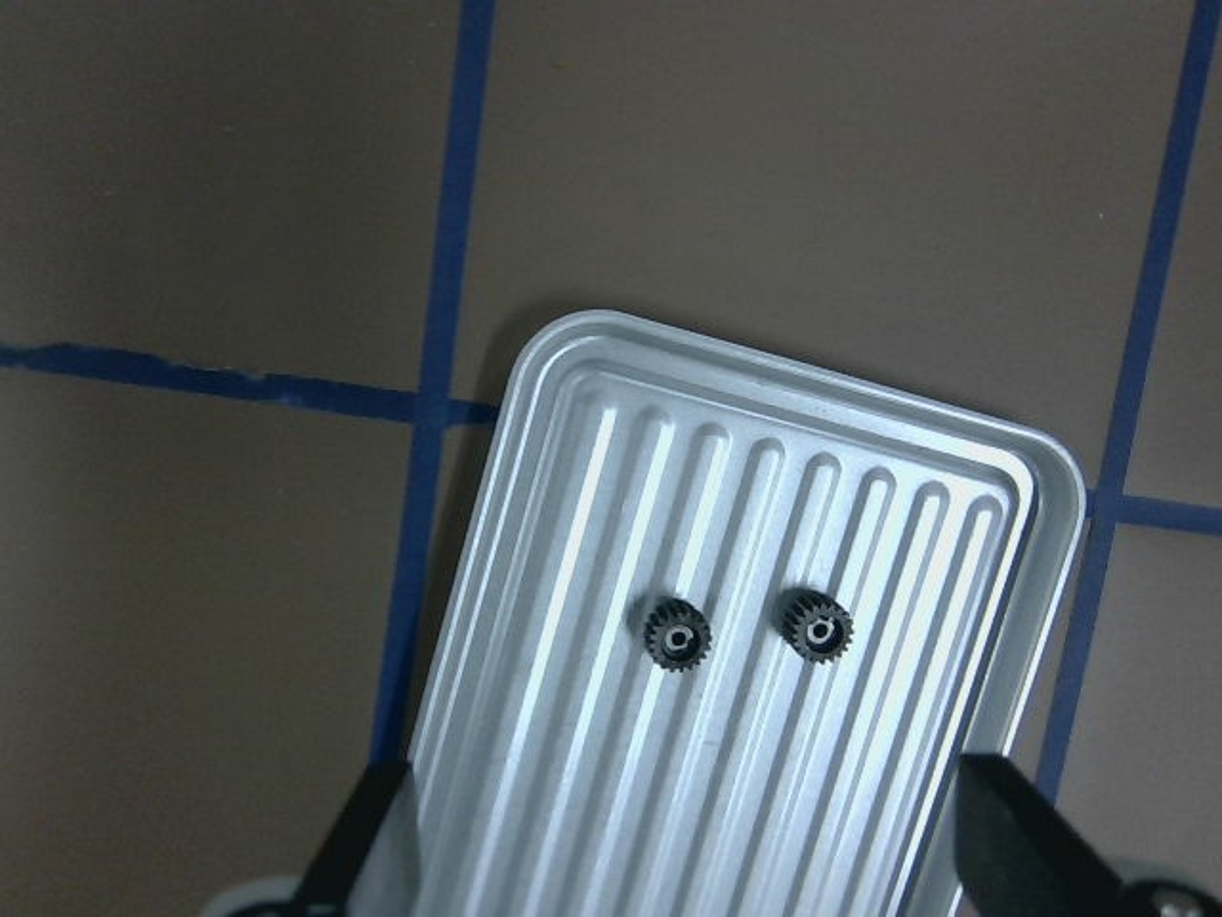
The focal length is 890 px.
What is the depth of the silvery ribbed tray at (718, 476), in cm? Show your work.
Real size ≈ 20.2 cm
Opposite edges: (453, 596), (1008, 746)
Apparent size = √((1008 − 453)² + (746 − 596)²) = 575 px
Distance = focal length × real size / apparent size = 890 × 20.2 / 575 = 31.3 cm
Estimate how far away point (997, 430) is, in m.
0.300
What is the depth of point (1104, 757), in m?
0.330
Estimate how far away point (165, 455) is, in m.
0.280
